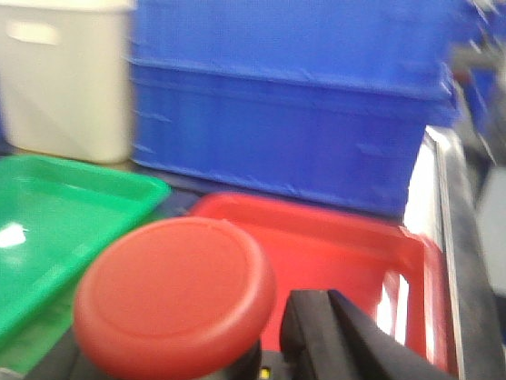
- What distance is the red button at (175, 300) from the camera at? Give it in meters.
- 0.078 m
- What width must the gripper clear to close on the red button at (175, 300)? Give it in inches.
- 1.5 in
